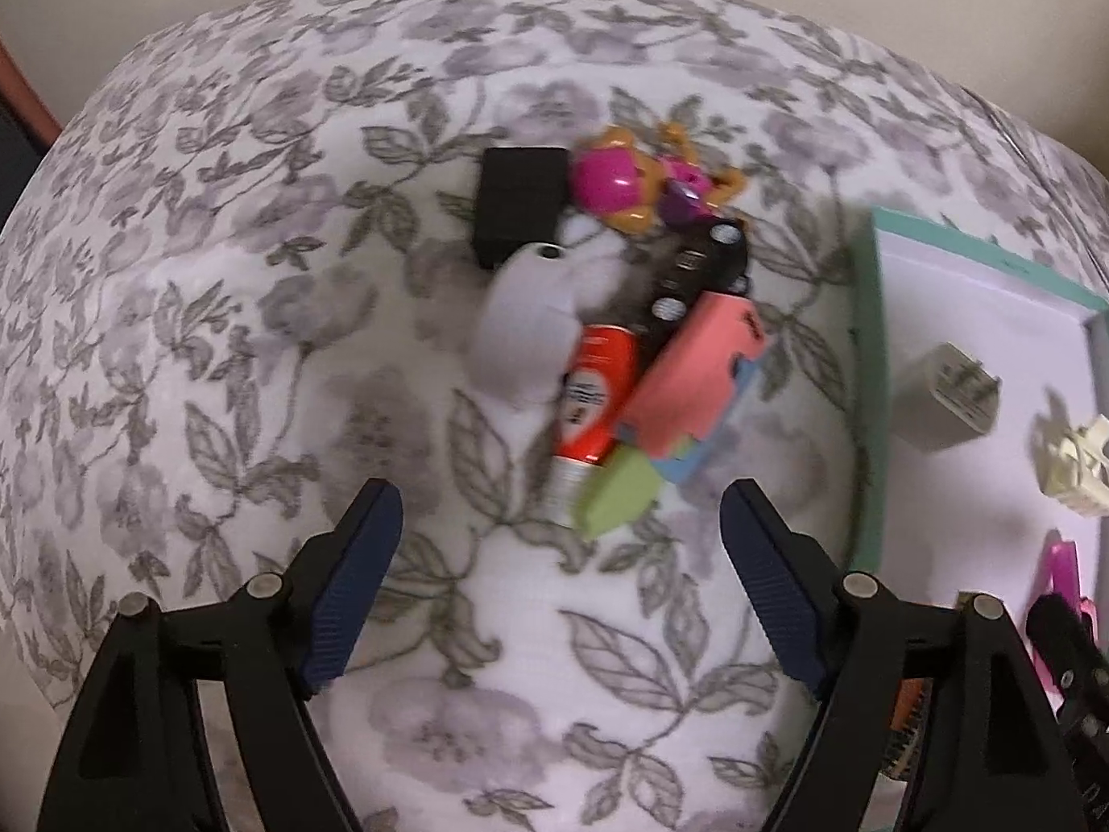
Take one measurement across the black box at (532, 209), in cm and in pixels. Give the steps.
Actual size ~ 4.1 cm
Endpoints: (473, 209), (566, 209)
Apparent size = 566 - 473 = 93 px
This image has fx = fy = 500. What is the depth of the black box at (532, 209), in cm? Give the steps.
Depth = focal length * actual size / apparent size = 500 * 4.1 / 93 = 22.0 cm
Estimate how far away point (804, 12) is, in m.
0.301
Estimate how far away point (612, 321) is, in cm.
21.4
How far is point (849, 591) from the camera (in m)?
0.067
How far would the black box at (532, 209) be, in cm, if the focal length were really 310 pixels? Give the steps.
Depth = focal length * actual size / apparent size = 310 * 4.1 / 93 = 13.7 cm
